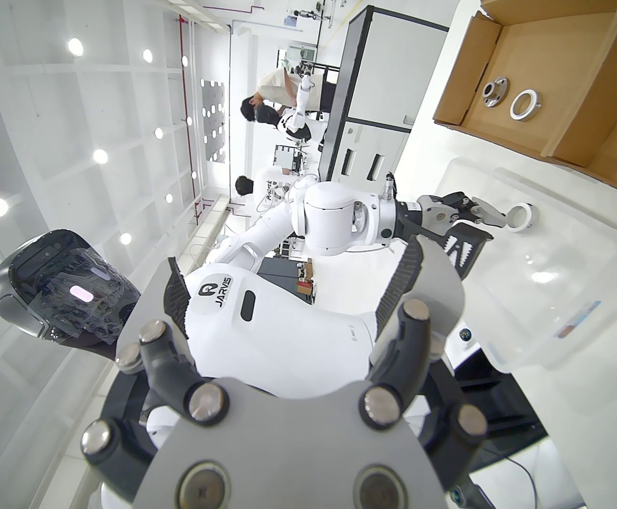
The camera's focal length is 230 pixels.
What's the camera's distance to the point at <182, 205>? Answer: 5.97 metres
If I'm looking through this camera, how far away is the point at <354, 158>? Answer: 1.01 metres
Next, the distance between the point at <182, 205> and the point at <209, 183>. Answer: 1.11 metres
